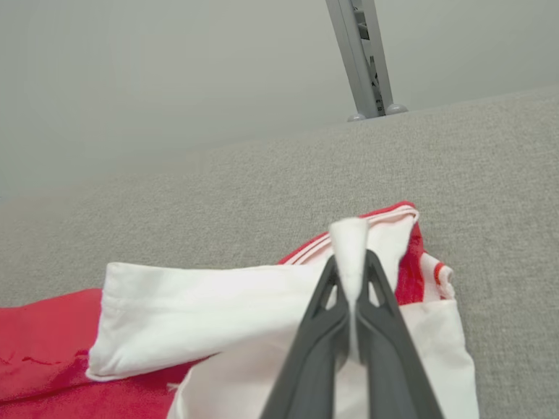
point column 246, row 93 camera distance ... 66.5 centimetres.
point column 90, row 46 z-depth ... 68.8 centimetres.
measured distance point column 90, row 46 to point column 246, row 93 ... 27.6 centimetres.
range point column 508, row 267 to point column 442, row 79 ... 49.4 centimetres.
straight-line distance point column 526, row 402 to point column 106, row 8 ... 74.7 centimetres.
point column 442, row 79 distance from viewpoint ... 55.9 centimetres.
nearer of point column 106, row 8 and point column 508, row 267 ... Point column 508, row 267.
